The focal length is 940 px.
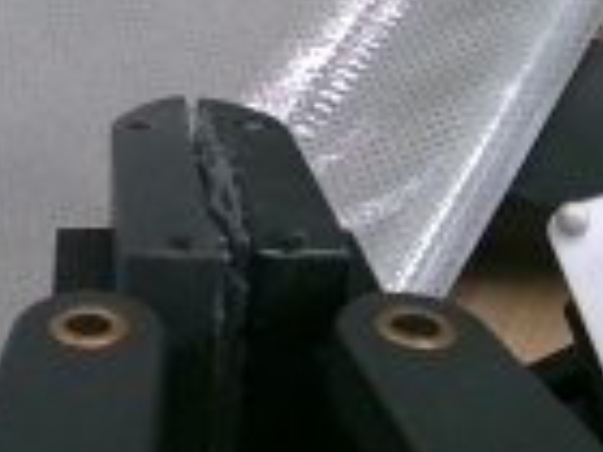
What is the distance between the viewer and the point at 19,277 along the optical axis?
12.4cm

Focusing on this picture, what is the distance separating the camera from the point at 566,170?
33.4cm

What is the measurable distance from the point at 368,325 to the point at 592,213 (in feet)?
0.375

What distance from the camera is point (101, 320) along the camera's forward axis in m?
0.075

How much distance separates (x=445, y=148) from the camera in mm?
120

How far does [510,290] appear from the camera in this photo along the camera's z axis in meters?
0.336

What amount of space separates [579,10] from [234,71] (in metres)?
0.050

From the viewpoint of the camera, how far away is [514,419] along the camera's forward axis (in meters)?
0.068

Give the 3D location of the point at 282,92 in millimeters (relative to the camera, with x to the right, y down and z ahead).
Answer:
(-3, -21, 147)

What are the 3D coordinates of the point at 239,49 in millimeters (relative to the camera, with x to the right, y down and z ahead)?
(-11, -29, 154)

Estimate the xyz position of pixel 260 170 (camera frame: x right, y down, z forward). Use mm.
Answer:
(-4, -6, 93)

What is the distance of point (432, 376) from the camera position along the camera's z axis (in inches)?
2.81

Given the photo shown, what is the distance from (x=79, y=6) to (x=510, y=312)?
217mm

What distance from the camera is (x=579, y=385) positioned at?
0.229 meters

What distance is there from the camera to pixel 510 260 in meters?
0.337
